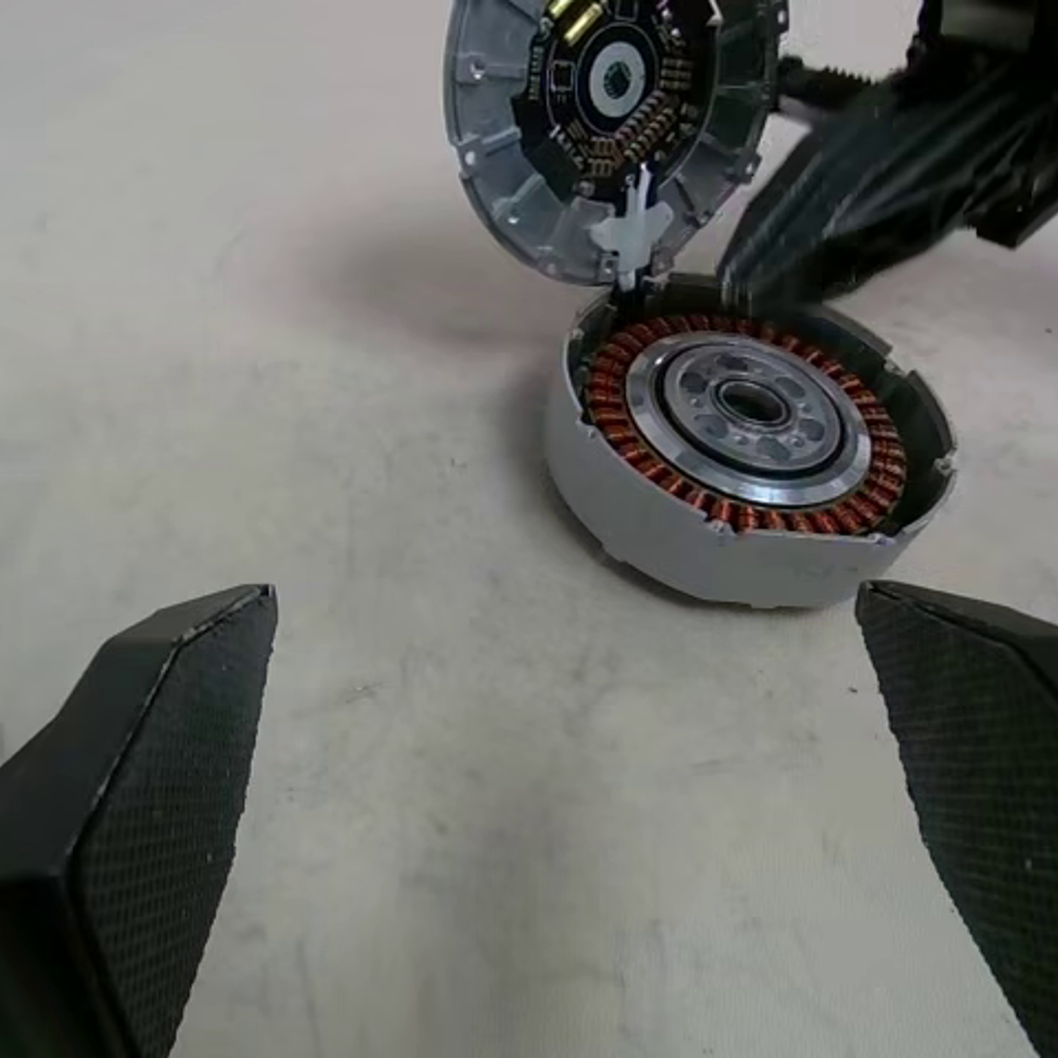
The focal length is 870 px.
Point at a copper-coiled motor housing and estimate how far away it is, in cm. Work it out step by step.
Position in the image: (737, 505)
Endpoints: (553, 401), (941, 499)
Span in the image = sqrt((941 - 553)^2 + (499 - 401)^2) = 400 px
Actual span ≈ 9.0 cm
Depth = focal length * actual span / span in the image = 870 * 9.0 / 400 = 19.6 cm
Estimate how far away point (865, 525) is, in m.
0.190
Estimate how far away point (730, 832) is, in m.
0.164
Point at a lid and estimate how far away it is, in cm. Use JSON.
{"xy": [605, 120], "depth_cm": 20.3}
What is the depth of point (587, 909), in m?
0.151
